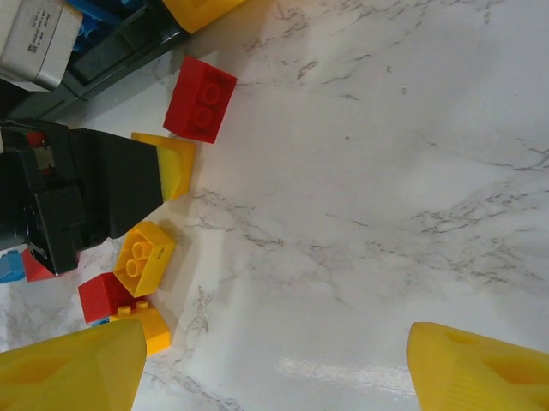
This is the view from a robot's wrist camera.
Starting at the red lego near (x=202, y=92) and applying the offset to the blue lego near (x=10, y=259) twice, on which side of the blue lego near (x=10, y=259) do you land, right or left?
left
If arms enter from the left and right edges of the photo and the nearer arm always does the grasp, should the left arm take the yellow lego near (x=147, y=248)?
yes
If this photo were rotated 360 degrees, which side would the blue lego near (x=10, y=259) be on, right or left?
left
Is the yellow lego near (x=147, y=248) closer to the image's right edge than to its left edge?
no
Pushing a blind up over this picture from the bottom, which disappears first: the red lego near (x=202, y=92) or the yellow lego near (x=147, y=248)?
the yellow lego
